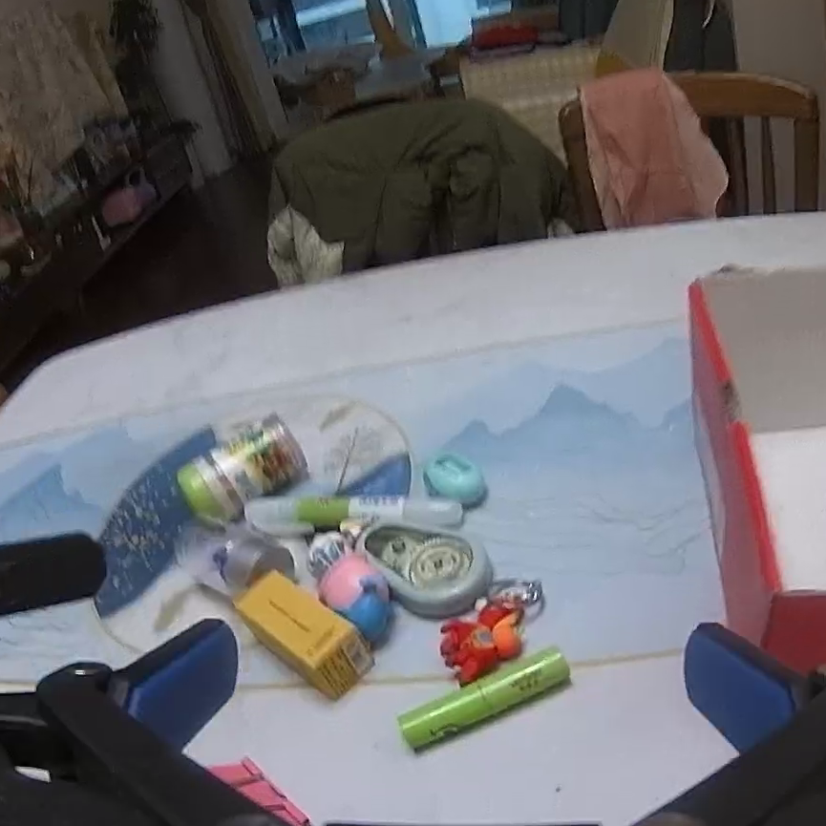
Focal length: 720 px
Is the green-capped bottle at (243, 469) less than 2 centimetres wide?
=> no
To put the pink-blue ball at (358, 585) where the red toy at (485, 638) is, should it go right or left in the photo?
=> right
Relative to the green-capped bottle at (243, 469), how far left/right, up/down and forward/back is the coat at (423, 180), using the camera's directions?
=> 6.4 centimetres right, 53.4 centimetres up, 81.6 centimetres forward
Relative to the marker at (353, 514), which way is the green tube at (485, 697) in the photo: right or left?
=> right
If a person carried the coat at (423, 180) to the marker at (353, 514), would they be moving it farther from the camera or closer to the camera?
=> closer
